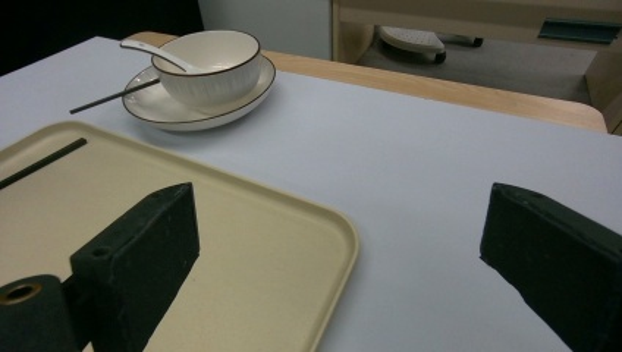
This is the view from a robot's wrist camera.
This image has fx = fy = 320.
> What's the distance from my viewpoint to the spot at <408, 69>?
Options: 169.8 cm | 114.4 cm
169.8 cm
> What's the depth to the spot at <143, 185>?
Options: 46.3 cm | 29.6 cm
29.6 cm
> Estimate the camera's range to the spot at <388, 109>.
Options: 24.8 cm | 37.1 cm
37.1 cm
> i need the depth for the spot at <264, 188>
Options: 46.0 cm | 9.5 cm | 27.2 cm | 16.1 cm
27.2 cm
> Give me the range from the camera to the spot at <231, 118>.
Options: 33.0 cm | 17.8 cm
33.0 cm
